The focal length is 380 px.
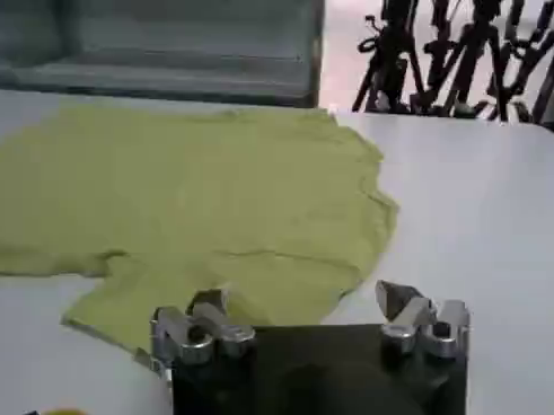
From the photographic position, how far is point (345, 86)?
1.460m

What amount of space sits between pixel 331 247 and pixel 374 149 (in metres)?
0.236

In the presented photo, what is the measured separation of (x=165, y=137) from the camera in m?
0.552

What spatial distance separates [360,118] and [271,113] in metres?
0.155

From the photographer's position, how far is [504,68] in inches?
47.47

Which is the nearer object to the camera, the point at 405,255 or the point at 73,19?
the point at 405,255

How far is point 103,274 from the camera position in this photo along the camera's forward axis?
0.298 meters

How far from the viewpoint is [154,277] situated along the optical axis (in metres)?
0.289

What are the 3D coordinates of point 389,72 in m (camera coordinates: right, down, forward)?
(0.331, -0.393, 1.080)

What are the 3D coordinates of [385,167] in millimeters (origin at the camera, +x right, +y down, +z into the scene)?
(139, -51, 472)

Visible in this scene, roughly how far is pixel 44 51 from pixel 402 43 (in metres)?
1.192

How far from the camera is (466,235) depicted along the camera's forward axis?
344 mm

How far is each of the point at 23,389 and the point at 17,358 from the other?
25mm

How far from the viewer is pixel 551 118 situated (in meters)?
1.204

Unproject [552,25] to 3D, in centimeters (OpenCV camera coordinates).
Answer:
(92.8, -61.4, 120.7)

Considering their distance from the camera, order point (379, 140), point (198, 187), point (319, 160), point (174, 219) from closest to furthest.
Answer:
point (174, 219) < point (198, 187) < point (319, 160) < point (379, 140)

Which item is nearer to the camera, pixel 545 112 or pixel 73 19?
pixel 545 112

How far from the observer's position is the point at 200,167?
0.462m

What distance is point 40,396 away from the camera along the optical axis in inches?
8.20

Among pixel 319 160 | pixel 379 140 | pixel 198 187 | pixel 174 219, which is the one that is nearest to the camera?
pixel 174 219

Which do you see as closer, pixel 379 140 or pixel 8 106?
pixel 379 140

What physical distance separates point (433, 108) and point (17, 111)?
44.22 inches

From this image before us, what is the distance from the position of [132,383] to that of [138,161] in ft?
1.044
